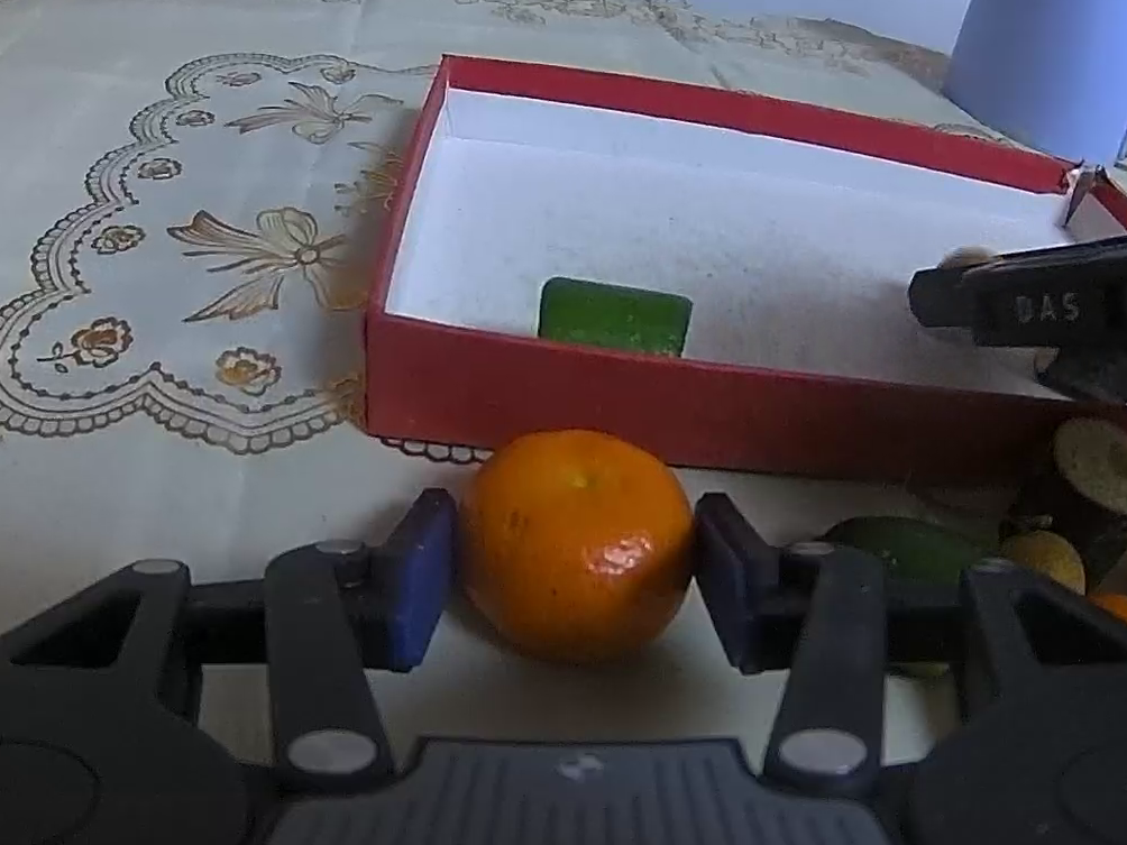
- Guess how far the glossy tangerine is from the lens.
A. 0.130 metres
B. 0.077 metres
- A
- Guess how far the cream embroidered tabletop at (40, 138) is from the lens.
A. 0.147 metres
B. 0.289 metres
- B
- teleop here, will the glossy tangerine fit between the pads at 0.02 metres open?
A. Yes
B. No
- B
